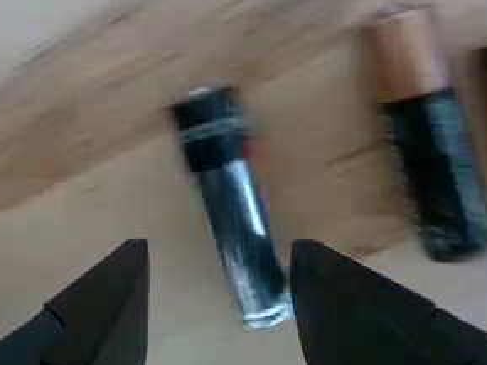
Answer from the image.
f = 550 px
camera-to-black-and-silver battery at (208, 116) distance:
11 cm
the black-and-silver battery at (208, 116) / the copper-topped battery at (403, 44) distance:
4 cm
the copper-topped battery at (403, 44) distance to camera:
10 cm
